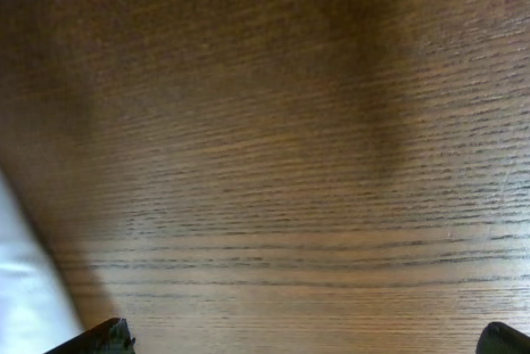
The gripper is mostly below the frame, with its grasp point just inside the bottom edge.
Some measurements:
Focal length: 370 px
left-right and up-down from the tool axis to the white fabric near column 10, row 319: Left 0.178 meters; down 0.084 meters.
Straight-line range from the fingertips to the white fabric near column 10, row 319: 0.220 meters.
